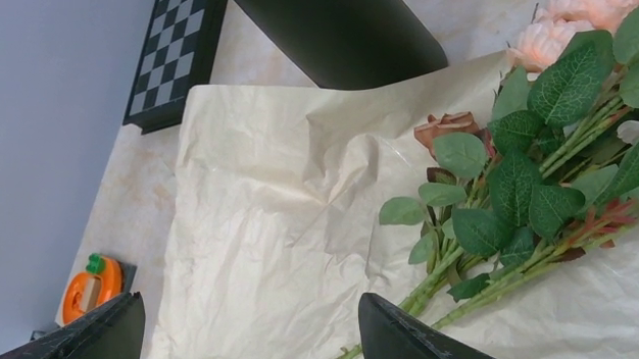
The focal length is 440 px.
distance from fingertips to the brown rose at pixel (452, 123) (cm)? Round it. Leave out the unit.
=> 26
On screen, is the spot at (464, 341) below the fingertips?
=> yes
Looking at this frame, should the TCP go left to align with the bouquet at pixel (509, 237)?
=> no
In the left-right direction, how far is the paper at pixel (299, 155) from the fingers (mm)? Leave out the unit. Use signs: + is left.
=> -42
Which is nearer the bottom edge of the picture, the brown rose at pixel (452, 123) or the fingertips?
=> the fingertips
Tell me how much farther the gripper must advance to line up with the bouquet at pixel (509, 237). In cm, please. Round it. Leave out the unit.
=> 11
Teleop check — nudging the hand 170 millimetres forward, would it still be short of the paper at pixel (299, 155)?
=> yes
